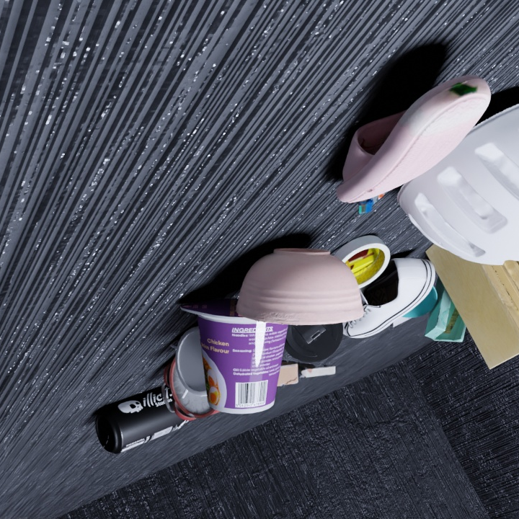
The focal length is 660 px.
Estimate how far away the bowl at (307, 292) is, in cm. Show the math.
Opposite edges: (236, 304), (363, 304)
Physical size parallel to the image plane ≈ 15.0 cm
Size in pixels = 363 - 236 = 127 px
Depth = focal length · physical size / size in pixels = 660 · 15.0 / 127 = 78.0 cm
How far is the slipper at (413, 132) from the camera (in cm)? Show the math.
Opposite edges: (342, 177), (490, 97)
Physical size parallel to the image plane ≈ 15.2 cm
Size in pixels = √((490 - 342)² + (177 - 97)²) = 168 px
Depth = focal length · physical size / size in pixels = 660 · 15.2 / 168 = 59.7 cm
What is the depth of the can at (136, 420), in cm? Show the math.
Opposite edges: (96, 434), (171, 405)
Physical size parallel to the image plane ≈ 14.0 cm
Size in pixels = √((171 - 96)² + (434 - 405)²) = 80 px
Depth = focal length · physical size / size in pixels = 660 · 14.0 / 80 = 115.5 cm
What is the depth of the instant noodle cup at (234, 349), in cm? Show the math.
Opposite edges: (233, 299), (233, 413)
Physical size parallel to the image plane ≈ 14.2 cm
Size in pixels = 413 - 299 = 114 px
Depth = focal length · physical size / size in pixels = 660 · 14.2 / 114 = 82.2 cm
